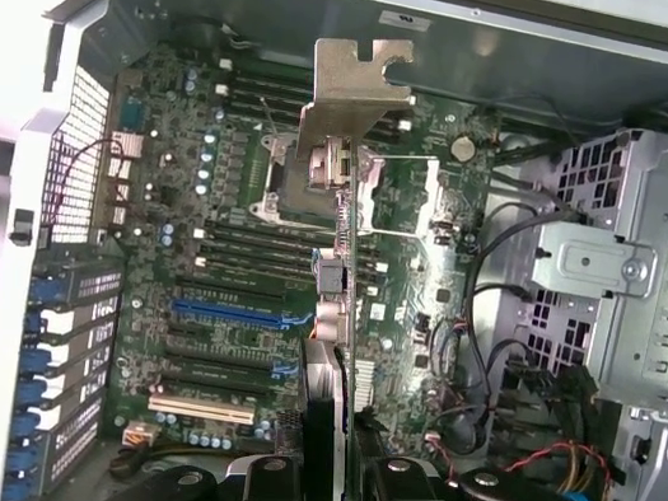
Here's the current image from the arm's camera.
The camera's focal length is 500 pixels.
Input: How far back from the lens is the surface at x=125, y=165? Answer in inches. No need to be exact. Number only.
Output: 15
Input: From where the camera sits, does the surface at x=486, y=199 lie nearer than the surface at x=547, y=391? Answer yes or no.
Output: no
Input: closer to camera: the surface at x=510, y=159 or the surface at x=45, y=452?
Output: surface at x=45, y=452
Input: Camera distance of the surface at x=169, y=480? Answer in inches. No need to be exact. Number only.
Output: 4
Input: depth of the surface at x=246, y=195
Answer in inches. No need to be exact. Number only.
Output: 16
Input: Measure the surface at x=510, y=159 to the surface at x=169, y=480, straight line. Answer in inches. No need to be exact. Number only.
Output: 16
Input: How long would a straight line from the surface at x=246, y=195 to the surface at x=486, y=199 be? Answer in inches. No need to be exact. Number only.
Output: 8
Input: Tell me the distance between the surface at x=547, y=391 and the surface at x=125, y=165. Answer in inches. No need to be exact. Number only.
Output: 14
